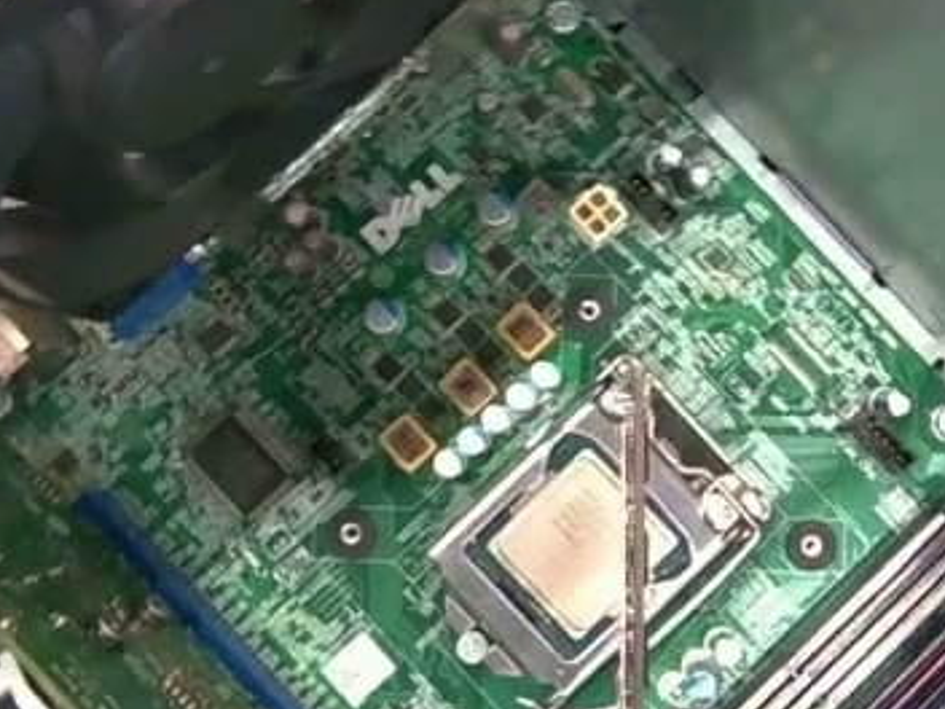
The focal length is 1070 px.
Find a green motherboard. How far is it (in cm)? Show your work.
Position in the image: (350, 431)
Endpoints: (49, 695), (691, 120)
Span in pixels = sqrt((691 - 49)^2 + (695 - 120)^2) = 862 px
Physical span: about 17.9 cm
Depth = focal length * physical span / span in pixels = 1070 * 17.9 / 862 = 22.2 cm
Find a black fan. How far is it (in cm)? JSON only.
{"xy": [111, 30], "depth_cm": 13.5}
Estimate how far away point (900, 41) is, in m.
0.174
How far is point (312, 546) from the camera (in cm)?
24.5
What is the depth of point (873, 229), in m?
0.244
